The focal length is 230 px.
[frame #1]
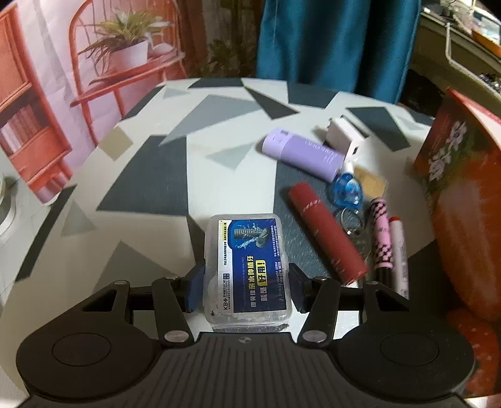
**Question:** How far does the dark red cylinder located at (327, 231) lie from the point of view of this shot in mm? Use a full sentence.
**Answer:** The picture puts the dark red cylinder located at (327, 231) at a depth of 184 mm.

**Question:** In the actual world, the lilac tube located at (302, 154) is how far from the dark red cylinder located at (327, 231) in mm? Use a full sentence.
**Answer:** The Euclidean distance from the lilac tube located at (302, 154) to the dark red cylinder located at (327, 231) measures 97 mm.

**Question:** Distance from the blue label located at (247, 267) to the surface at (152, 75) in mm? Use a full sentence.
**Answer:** The surface at (152, 75) and the blue label located at (247, 267) are 841 mm apart.

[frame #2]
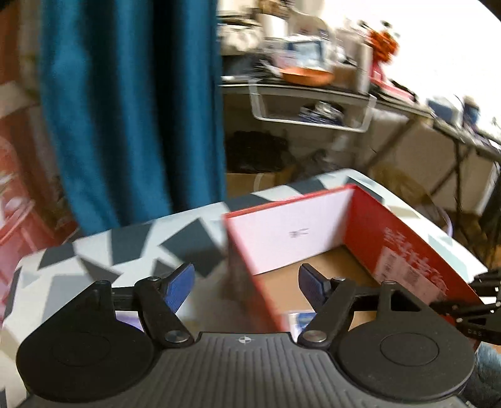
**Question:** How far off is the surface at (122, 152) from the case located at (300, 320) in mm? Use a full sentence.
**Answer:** distance from the case located at (300, 320) to the surface at (122, 152) is roughly 398 mm

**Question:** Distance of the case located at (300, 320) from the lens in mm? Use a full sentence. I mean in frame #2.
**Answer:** The estimated depth of the case located at (300, 320) from the camera is 266 mm.

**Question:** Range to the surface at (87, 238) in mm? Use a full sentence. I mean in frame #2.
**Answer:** Seen from the camera, the surface at (87, 238) lies at a depth of 424 mm.

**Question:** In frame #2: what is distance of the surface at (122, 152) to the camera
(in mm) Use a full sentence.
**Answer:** The scene depth at the surface at (122, 152) is 377 mm.

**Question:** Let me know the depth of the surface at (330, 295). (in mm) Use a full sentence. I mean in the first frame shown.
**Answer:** The camera is separated from the surface at (330, 295) by 83 mm.

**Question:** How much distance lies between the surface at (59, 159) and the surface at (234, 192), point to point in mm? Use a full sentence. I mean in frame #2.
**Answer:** Measured in 3D, the distance from the surface at (59, 159) to the surface at (234, 192) is 669 mm.

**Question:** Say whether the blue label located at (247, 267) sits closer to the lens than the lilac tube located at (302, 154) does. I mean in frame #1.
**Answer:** yes

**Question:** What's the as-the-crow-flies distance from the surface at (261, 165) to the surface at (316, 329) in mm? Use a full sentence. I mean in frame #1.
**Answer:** The straight-line distance between the surface at (261, 165) and the surface at (316, 329) is 214 mm.

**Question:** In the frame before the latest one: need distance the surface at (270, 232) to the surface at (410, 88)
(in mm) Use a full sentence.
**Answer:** The vector from the surface at (270, 232) to the surface at (410, 88) has a length of 962 mm.

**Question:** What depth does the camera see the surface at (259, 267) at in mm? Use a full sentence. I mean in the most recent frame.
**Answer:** The camera is separated from the surface at (259, 267) by 344 mm.

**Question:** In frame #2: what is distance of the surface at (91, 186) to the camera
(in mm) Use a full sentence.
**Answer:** Looking through the camera, the surface at (91, 186) is about 387 mm away.

